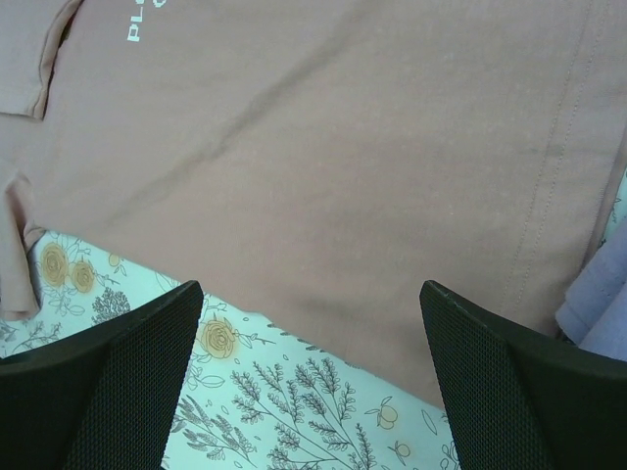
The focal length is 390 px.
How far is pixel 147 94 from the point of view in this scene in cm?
28.1

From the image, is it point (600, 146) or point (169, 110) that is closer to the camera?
point (600, 146)

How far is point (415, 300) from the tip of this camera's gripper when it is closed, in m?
0.077

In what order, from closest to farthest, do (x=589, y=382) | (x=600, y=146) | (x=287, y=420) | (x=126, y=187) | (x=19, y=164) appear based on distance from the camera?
(x=589, y=382) → (x=600, y=146) → (x=287, y=420) → (x=126, y=187) → (x=19, y=164)

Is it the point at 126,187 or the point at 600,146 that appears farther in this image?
the point at 126,187

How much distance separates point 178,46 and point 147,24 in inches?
1.47

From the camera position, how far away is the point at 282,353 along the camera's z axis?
23.7 centimetres

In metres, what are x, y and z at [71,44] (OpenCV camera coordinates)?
(-0.203, -0.163, 0.317)

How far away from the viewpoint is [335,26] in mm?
216

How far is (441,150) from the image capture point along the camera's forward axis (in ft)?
0.636

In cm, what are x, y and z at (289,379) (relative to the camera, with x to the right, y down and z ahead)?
(-1.5, 8.6, 23.6)

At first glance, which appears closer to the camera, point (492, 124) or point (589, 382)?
point (589, 382)

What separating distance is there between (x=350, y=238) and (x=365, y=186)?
0.030m

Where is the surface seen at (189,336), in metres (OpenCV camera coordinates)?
(-0.043, 0.034, 0.134)

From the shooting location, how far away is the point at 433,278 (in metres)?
0.197

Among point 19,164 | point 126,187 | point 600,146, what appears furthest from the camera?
point 19,164

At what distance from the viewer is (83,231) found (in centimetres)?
31.6

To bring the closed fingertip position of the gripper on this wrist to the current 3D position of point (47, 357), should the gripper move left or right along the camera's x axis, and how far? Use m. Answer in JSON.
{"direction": "left", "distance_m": 0.052}

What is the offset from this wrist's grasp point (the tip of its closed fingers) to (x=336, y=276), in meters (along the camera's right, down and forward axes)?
(0.014, 0.002, 0.071)

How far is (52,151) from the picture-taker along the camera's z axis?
0.332 m

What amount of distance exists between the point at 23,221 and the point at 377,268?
0.339m

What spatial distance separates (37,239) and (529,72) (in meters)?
0.396

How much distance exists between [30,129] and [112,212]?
0.133 meters

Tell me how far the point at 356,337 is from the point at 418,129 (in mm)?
117

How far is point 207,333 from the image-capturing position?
0.263 metres

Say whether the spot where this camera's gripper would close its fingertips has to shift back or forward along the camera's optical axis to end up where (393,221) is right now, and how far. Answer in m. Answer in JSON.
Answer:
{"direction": "forward", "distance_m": 0.056}

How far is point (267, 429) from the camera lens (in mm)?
244
